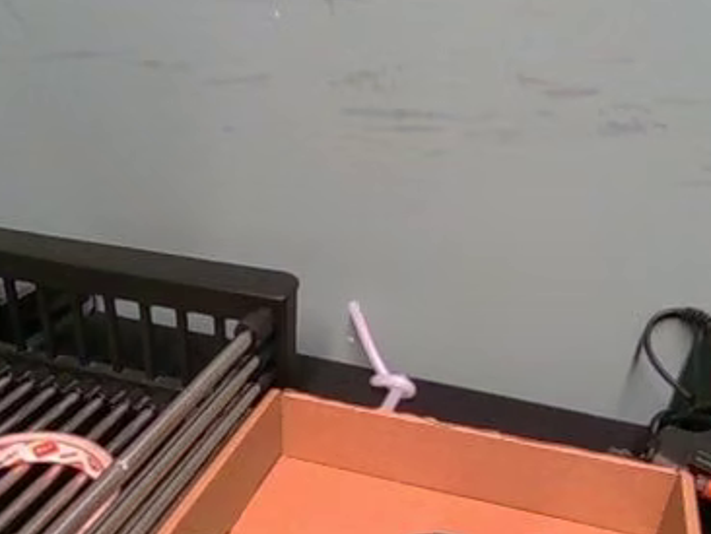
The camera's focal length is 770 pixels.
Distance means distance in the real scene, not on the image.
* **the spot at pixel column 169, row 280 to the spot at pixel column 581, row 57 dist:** 24 cm
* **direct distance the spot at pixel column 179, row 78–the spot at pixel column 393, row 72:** 14 cm
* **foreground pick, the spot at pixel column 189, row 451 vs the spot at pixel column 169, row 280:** The spot at pixel column 189, row 451
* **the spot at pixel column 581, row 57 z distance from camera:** 39 cm
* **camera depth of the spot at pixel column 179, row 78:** 47 cm
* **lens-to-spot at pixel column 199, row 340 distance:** 47 cm
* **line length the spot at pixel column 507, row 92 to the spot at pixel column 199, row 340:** 23 cm
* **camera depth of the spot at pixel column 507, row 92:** 41 cm
